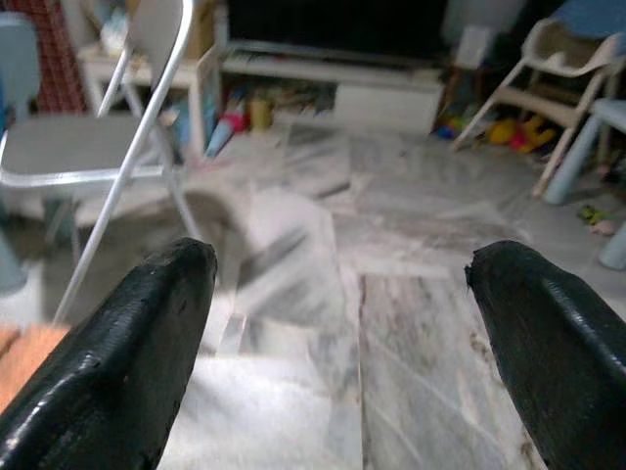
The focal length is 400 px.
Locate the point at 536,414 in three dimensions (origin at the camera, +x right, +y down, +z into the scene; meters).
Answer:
(0.043, 0.035, 0.075)

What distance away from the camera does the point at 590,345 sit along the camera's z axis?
6.2 centimetres

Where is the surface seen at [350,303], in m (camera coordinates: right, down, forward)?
(0.117, 0.221, 1.211)

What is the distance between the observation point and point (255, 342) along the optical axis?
3.486 feet

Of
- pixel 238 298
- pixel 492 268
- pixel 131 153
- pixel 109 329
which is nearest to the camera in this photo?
pixel 109 329

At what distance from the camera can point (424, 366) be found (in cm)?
105.3

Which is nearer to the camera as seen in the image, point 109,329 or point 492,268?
point 109,329

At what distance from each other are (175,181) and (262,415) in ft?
1.91

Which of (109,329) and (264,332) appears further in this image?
(264,332)

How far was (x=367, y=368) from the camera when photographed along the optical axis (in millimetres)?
1030

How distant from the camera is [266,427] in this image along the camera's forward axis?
885 millimetres

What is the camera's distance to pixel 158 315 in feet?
0.22

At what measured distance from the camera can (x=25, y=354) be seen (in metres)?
0.75

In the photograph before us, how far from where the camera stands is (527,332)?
7.7 centimetres

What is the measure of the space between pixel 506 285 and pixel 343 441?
3.006 feet

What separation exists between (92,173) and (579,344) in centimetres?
99.2

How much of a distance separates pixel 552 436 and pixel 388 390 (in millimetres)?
996

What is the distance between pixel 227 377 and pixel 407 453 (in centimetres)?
45.1

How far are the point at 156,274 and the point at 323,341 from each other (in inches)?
41.57

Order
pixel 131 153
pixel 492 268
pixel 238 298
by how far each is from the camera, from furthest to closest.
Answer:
pixel 238 298
pixel 131 153
pixel 492 268

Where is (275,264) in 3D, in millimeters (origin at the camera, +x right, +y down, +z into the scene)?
(-124, 113, 1317)

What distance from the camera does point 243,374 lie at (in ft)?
3.23
